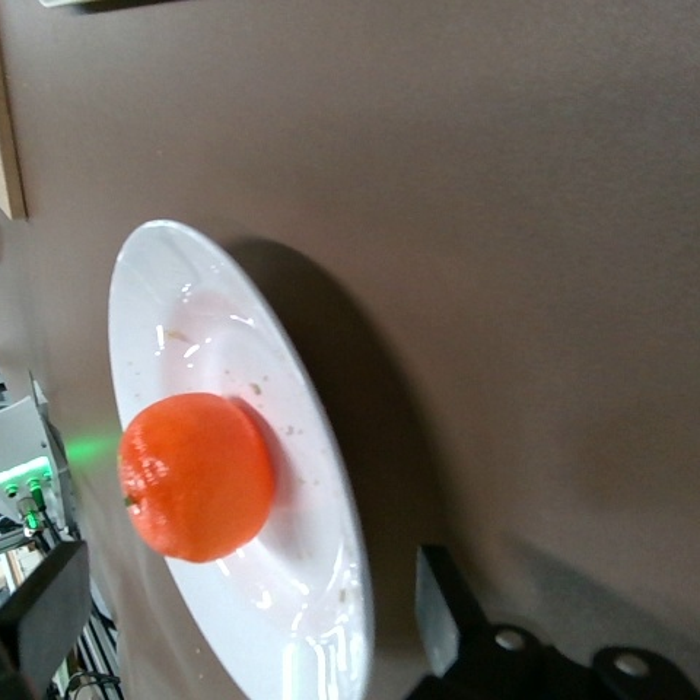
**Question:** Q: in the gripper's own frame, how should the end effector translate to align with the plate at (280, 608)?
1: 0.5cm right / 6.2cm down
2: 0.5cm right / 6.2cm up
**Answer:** 1

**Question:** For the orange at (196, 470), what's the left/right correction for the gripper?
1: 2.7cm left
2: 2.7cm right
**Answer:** 1

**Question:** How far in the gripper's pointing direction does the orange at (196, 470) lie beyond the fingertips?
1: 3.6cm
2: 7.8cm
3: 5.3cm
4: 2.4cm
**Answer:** 3

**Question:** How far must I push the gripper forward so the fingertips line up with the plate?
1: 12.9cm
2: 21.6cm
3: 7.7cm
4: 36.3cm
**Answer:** 3

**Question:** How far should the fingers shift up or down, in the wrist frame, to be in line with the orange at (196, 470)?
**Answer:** 0.9cm up.

